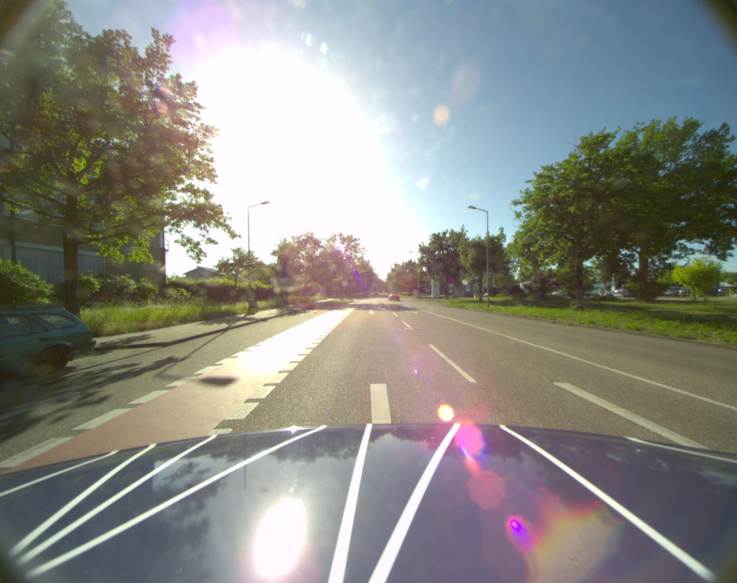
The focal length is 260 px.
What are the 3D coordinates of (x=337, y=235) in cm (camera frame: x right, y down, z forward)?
(-507, -905, 4002)

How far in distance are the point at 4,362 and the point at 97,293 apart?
654 inches

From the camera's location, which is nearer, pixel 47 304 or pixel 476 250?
pixel 47 304

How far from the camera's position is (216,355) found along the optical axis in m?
7.39

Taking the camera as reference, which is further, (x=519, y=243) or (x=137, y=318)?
(x=519, y=243)

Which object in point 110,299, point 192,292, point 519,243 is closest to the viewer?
point 519,243

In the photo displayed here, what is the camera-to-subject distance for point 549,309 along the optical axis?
1829 cm

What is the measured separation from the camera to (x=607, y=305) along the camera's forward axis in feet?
67.1

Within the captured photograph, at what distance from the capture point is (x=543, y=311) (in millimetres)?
17070

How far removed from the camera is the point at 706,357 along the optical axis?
22.4 feet

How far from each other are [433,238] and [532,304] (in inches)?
707

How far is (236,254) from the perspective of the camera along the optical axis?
23071 millimetres

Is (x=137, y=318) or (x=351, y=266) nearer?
(x=137, y=318)

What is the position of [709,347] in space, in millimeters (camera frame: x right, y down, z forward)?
(9925, 1547, 7559)

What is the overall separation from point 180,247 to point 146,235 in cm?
165

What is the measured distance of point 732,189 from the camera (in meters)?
15.0

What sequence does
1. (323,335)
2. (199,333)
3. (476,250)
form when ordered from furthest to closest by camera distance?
(476,250) > (199,333) > (323,335)

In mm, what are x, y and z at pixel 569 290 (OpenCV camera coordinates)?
(21267, -392, 27646)

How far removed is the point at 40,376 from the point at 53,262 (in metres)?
17.9

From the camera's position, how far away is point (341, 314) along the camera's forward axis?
19437 millimetres

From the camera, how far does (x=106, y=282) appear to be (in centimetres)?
1709

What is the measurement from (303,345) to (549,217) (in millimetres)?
14233

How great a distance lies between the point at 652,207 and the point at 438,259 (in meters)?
25.2
